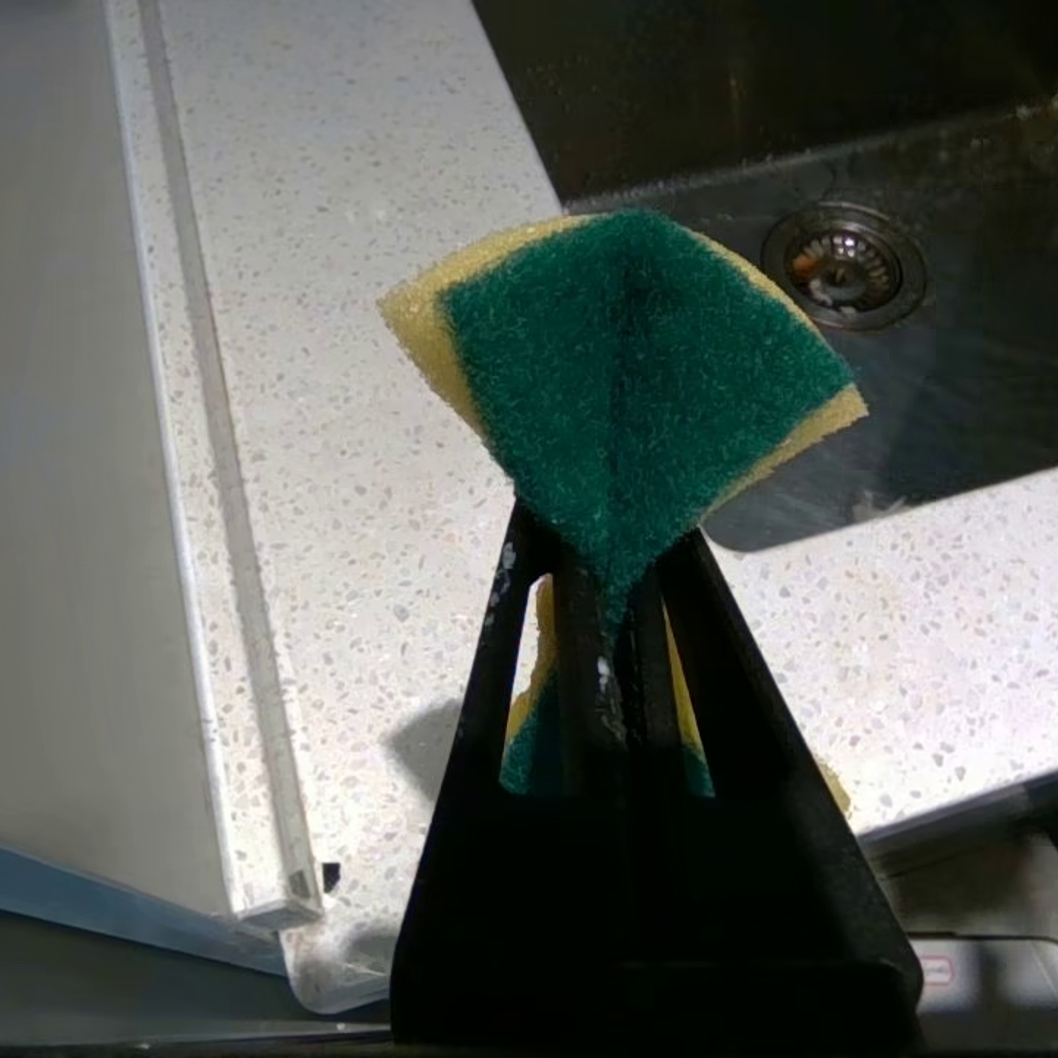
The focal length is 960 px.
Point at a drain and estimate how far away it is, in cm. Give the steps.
Position in the image: (842, 262)
Endpoints: (795, 213), (900, 318)
Size in the image = sqrt((900 - 795)^2 + (318 - 213)^2) = 148 px
True size: about 11.4 cm
Distance from the camera = focal length * true size / size in the image = 960 * 11.4 / 148 = 73.9 cm
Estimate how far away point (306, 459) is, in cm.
35.5
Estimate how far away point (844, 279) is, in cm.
69.1
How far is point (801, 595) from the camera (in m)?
0.318
